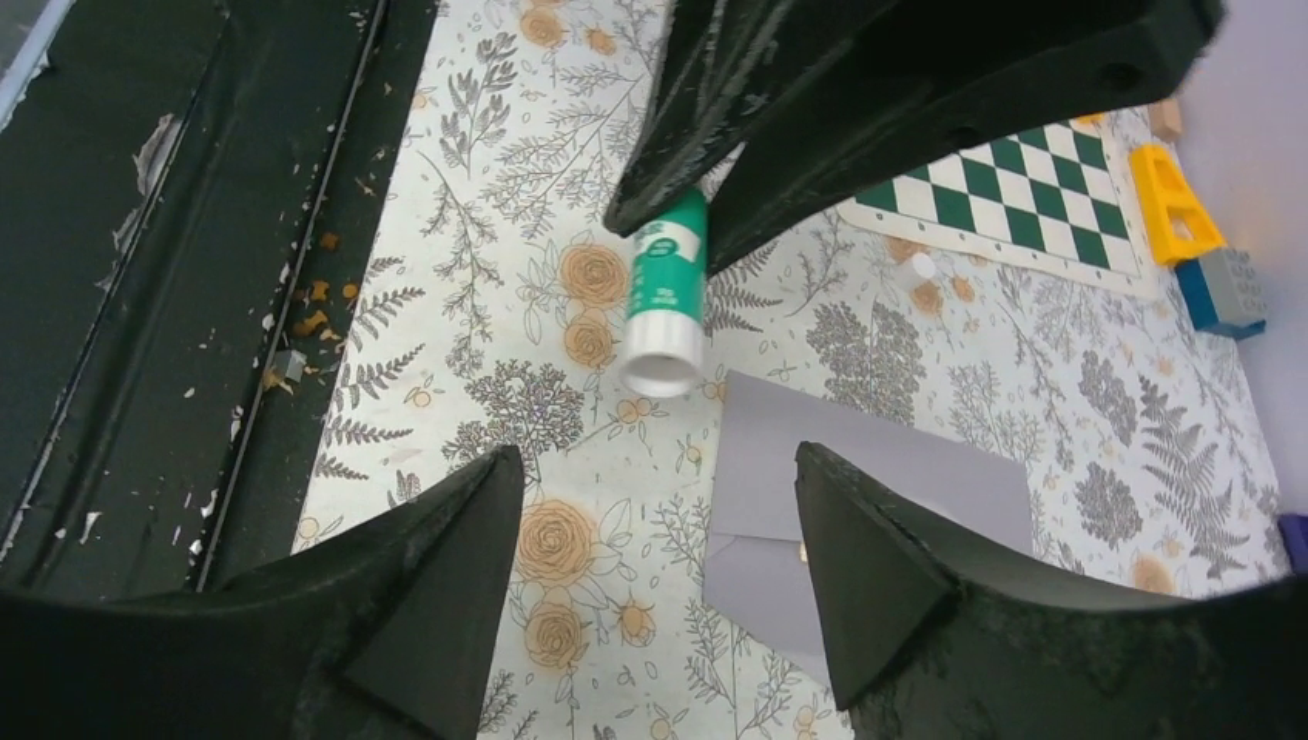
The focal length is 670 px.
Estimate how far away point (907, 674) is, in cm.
8.3
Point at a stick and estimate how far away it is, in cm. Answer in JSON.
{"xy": [667, 301], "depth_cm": 15.5}
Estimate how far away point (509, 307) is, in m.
0.347
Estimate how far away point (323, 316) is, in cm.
31.3
